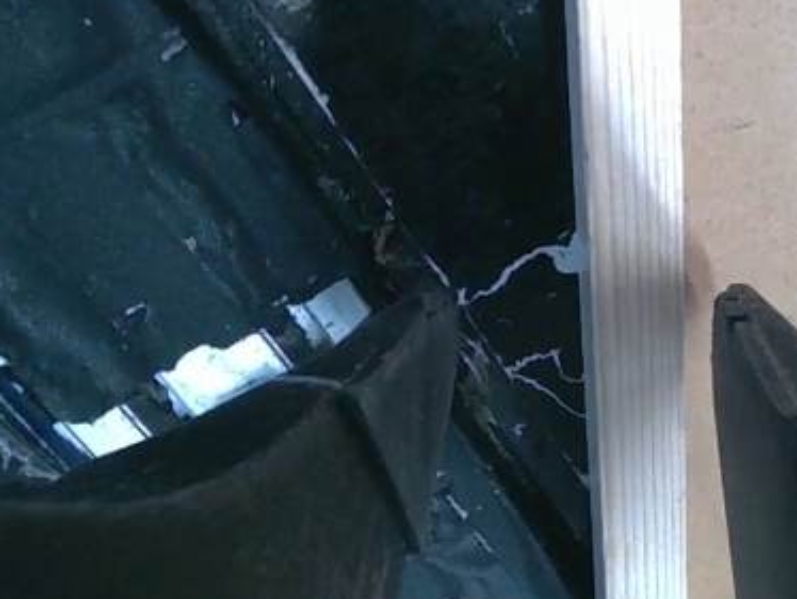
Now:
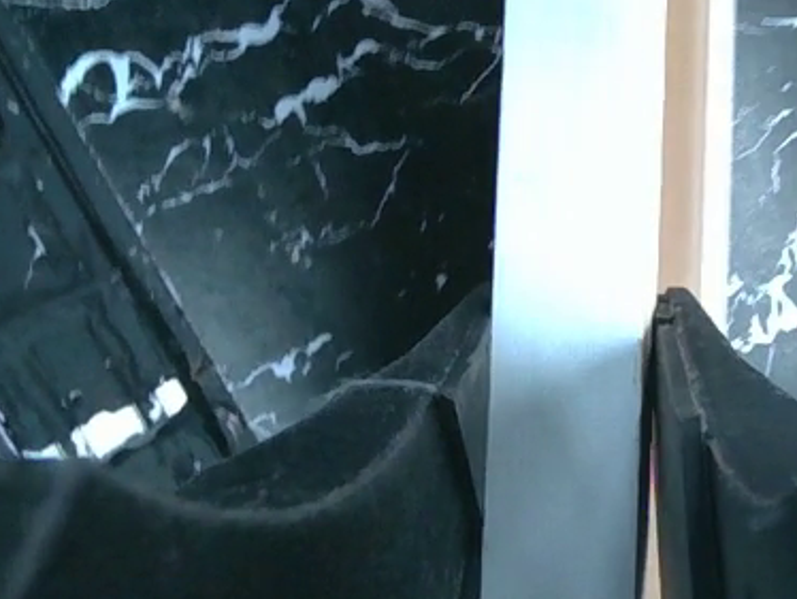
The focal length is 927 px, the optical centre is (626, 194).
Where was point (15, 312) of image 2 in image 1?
out of view
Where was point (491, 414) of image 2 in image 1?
moved
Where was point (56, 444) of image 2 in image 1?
[118, 403]
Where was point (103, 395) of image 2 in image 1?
[196, 310]
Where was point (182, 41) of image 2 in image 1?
out of view
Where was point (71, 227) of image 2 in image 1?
out of view
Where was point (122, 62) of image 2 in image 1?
out of view
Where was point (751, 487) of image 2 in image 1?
on the gripper
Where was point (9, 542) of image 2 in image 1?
on the gripper
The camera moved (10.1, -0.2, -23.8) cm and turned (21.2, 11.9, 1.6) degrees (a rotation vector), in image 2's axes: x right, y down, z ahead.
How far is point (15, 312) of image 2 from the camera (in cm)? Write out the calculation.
Same point in image 1: out of view, so can't triangulate
Depth ≈ 35.5 cm
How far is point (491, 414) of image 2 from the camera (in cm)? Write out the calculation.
Same point in image 1: it moved, so can't triangulate
Depth ≈ 12.2 cm
